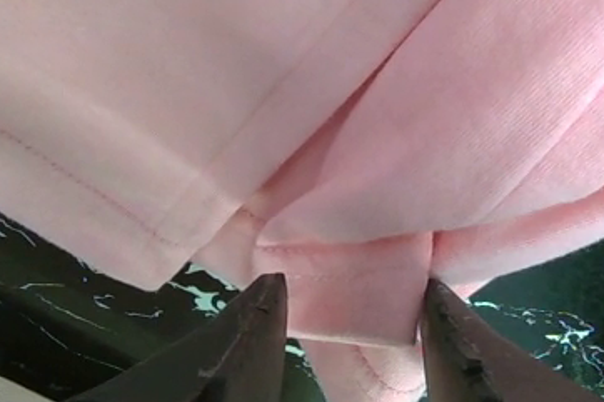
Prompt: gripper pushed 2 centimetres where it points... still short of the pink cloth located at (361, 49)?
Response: Yes

